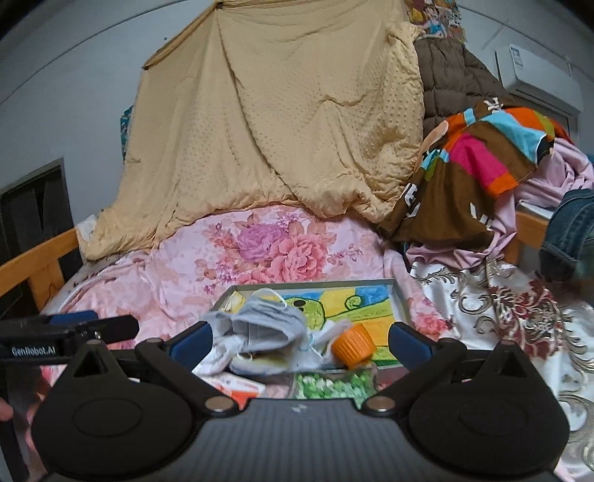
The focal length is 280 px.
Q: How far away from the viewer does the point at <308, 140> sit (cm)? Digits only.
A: 90
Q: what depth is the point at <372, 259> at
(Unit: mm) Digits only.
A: 664
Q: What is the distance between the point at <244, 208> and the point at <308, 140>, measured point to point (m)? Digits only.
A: 0.35
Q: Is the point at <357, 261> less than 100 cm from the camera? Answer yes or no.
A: Yes
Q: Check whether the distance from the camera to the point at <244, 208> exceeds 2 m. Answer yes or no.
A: No
